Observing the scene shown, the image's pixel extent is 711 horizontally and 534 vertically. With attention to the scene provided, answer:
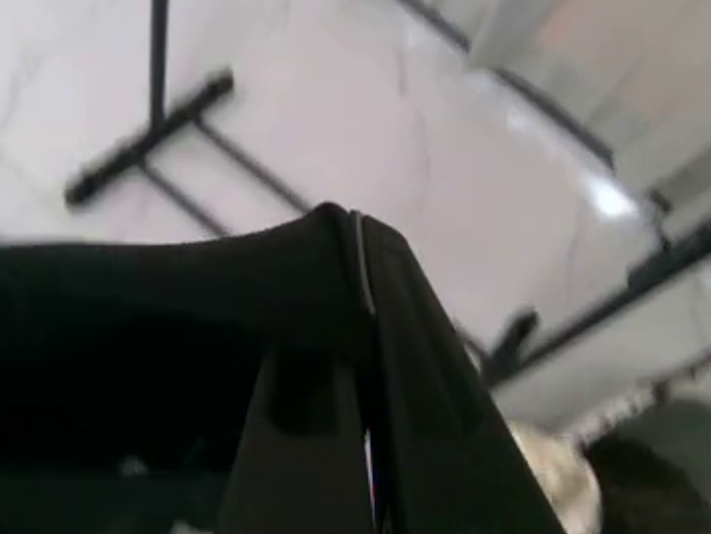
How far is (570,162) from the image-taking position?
1412 millimetres

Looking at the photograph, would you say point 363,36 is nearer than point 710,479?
No

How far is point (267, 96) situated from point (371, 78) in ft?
0.77

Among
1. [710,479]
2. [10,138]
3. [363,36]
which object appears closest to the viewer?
[710,479]

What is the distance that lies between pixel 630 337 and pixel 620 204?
0.29 meters

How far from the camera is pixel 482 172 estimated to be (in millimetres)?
1334

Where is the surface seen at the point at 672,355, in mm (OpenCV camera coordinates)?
(590, 166, 1268)

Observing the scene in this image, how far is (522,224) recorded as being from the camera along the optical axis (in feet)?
4.28

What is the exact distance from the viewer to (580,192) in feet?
4.54

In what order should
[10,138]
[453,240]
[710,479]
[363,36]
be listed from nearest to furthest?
[710,479] < [10,138] < [453,240] < [363,36]

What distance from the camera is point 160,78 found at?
1023 mm

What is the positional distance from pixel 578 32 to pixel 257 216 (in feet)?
2.44

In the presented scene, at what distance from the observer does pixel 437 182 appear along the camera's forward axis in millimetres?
1291

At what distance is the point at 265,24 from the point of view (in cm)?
135.4

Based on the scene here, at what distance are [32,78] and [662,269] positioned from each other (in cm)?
107.5

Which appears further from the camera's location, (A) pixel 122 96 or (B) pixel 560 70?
(B) pixel 560 70

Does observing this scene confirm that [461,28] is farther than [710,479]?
Yes

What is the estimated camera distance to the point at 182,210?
1.10 meters

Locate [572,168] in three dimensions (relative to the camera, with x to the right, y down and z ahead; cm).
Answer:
(45.4, -20.9, 140.6)

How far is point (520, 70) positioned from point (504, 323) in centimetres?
58.2

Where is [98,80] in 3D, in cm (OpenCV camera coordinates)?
(-48.8, -35.4, 117.3)

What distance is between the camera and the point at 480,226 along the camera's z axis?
1.27 metres

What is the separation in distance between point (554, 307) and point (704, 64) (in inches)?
20.28
